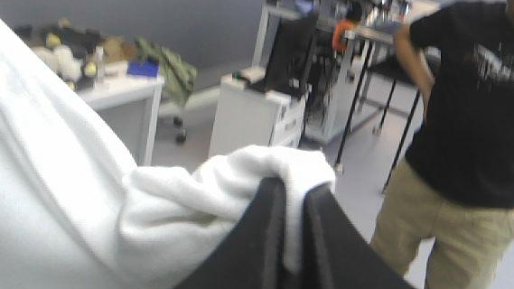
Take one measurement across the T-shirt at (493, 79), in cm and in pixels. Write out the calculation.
True span ≈ 50.4 cm
Opposite edges: (489, 206), (496, 3)
Span in the image = √((496 − 489)² + (206 − 3)²) = 203 px
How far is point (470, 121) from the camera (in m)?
1.078
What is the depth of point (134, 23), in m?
2.989
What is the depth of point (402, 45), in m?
1.242
